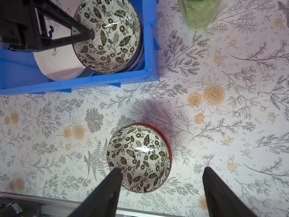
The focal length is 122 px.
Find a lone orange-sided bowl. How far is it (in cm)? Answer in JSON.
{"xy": [138, 158], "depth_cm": 25.6}
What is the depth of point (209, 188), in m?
0.083
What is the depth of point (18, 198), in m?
0.390
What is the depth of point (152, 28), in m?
0.187
